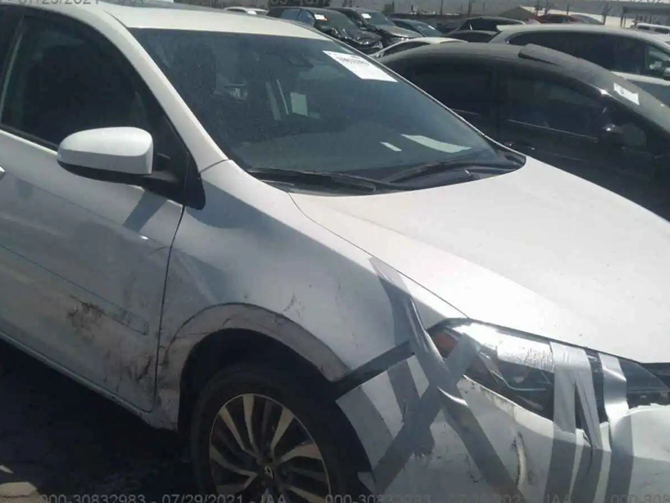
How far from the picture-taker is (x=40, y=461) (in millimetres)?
3367

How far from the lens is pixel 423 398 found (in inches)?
87.8

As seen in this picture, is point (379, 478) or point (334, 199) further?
point (334, 199)

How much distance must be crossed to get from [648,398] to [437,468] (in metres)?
0.59

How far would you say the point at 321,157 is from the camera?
10.2ft

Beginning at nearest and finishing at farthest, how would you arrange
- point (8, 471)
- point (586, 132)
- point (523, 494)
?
point (523, 494), point (8, 471), point (586, 132)

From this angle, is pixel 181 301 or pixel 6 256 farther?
pixel 6 256

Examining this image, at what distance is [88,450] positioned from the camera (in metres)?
3.48

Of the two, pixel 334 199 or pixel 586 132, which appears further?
pixel 586 132

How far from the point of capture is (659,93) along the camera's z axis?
34.8ft

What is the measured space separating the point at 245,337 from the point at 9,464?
4.50 ft

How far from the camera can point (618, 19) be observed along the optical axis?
41.5 metres

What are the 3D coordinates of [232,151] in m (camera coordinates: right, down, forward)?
(-0.35, -0.34, 2.92)

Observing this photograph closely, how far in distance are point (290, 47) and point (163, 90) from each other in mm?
852

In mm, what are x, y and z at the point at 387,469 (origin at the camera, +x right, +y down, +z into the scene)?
(141, 592, 2297)

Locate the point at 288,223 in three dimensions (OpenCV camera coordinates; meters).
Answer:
(-0.14, -0.08, 2.60)

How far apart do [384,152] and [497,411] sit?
4.57 feet

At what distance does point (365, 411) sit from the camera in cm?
231

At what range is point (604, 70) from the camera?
7.12m

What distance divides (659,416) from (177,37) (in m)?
2.21

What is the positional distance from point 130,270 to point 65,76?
0.97 meters

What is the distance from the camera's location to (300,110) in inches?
133

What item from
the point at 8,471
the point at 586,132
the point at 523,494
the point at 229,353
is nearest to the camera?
the point at 523,494
